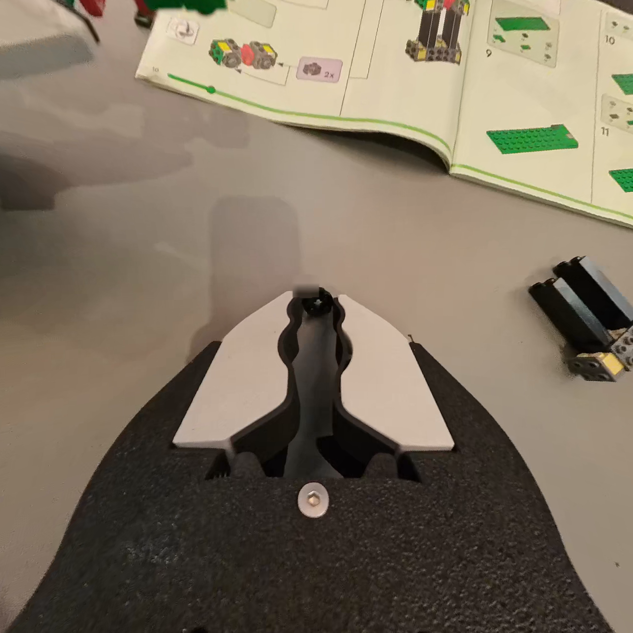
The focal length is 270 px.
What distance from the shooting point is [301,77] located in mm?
160

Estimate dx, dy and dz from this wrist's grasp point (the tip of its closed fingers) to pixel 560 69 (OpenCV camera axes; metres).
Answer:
(0.174, -0.167, 0.046)

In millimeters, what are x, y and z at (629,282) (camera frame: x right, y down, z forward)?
(211, -23, 179)

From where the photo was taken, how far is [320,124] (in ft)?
0.505

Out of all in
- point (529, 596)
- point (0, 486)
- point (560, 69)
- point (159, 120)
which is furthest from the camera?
point (560, 69)

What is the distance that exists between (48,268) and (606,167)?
1.141ft

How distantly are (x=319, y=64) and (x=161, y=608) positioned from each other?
9.08 inches

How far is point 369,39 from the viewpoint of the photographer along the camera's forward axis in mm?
161

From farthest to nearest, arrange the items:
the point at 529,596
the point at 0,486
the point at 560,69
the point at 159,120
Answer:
the point at 560,69
the point at 159,120
the point at 0,486
the point at 529,596

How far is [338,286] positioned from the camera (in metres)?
0.151

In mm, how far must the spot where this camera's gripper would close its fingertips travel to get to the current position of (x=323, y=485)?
101

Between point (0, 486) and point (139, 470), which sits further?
point (0, 486)

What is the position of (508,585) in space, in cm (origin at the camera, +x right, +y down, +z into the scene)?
(2.9, 4.1, 4.0)

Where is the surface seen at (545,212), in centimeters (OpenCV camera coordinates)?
(15.3, -7.0, 17.7)

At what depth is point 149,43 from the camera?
0.493 ft

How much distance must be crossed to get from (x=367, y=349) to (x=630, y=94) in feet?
0.978

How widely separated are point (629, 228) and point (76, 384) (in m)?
0.351

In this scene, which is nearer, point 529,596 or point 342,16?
point 529,596

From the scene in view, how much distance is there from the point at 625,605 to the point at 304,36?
384 mm

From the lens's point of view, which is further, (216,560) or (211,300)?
(211,300)

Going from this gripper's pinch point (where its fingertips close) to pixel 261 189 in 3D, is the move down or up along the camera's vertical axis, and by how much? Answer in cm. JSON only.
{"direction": "up", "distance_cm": 6.3}

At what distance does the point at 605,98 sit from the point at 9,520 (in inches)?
16.98

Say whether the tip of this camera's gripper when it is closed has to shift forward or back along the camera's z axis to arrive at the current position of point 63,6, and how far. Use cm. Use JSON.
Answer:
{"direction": "back", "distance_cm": 9.0}

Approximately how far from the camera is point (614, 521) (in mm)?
157

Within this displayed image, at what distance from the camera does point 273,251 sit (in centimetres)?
14.8

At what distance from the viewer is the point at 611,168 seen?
18.6 cm

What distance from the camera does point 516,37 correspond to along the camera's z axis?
0.188 meters
